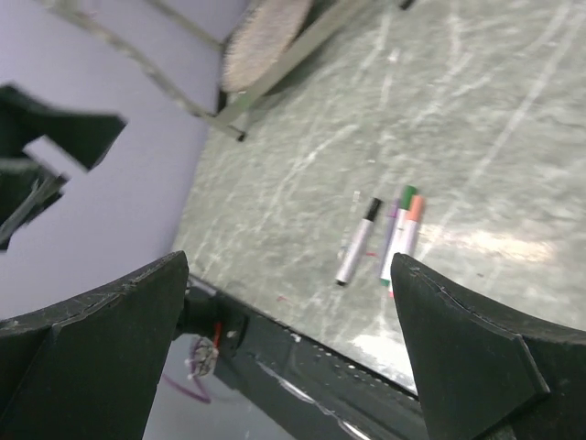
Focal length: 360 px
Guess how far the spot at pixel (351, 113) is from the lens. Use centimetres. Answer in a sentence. It's roughly 54.9 centimeters from the lens.
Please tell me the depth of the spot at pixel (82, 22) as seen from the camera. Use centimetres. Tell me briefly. About 54.2 centimeters from the camera.
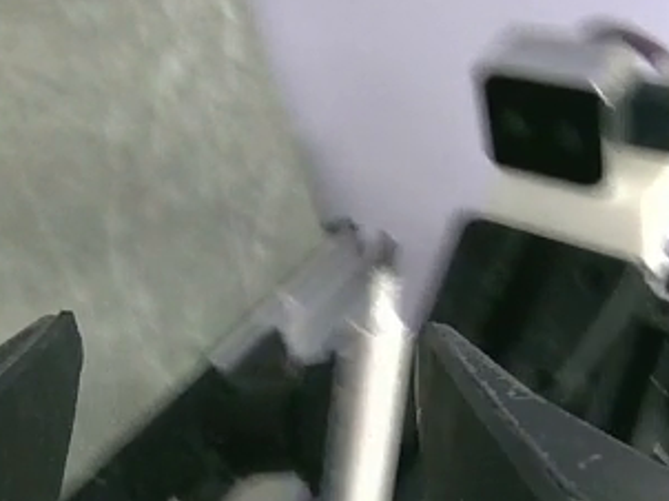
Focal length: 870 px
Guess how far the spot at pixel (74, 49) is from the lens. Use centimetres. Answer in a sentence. It's roughly 52.8 centimeters from the lens.
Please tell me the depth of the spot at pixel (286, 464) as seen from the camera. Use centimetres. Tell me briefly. About 54.8 centimeters from the camera.
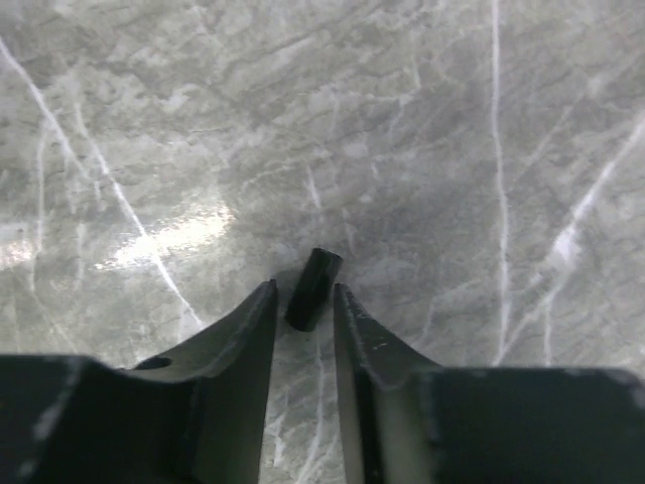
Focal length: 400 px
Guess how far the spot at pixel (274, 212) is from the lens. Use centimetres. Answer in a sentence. It's roughly 14.9 centimeters from the lens.
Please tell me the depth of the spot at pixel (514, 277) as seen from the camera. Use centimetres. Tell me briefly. About 16.0 centimeters from the camera.
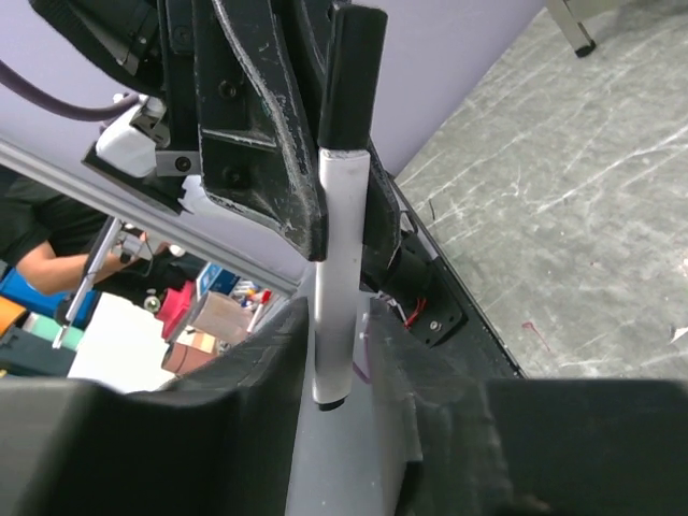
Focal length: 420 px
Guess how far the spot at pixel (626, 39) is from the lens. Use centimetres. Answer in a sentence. It's roughly 48.8 centimeters from the lens.
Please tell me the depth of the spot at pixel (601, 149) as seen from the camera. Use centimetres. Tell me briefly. About 44.5 centimeters from the camera.
